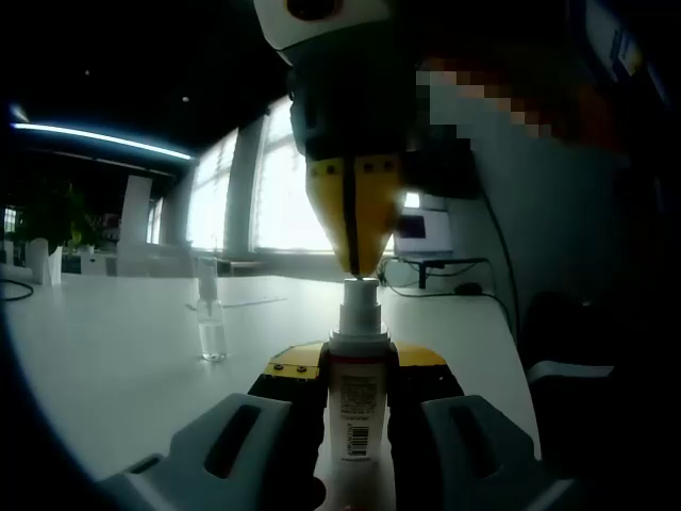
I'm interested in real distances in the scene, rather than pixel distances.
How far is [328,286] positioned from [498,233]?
2.712 feet

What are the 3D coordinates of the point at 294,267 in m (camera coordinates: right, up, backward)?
(-0.377, -0.173, -1.923)

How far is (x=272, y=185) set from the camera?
2.167 m

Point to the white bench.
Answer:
(106, 362)

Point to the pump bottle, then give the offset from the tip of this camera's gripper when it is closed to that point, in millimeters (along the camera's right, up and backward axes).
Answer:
(356, 410), offset (12, -31, 32)

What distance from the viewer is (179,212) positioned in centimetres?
355.6

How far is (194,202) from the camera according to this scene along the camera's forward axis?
3.191 m

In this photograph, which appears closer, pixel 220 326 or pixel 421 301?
pixel 220 326

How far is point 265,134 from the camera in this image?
91.59 inches

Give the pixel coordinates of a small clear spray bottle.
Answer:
[212,319]

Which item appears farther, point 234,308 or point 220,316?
point 234,308

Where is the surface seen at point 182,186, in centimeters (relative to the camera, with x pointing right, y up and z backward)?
(-309.8, 120.8, -362.5)

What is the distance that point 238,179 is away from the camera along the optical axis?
251.5cm

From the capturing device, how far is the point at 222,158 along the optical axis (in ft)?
9.260

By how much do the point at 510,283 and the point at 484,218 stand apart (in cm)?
33.5

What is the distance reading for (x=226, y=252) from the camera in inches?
100.16

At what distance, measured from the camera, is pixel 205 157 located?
317.0cm

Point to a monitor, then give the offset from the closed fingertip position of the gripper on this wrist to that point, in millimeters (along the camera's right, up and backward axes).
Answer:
[425,229], offset (433, 140, -940)

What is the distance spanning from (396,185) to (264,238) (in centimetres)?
221.5

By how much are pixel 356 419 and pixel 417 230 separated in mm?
1051

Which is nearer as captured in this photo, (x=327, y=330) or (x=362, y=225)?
(x=362, y=225)
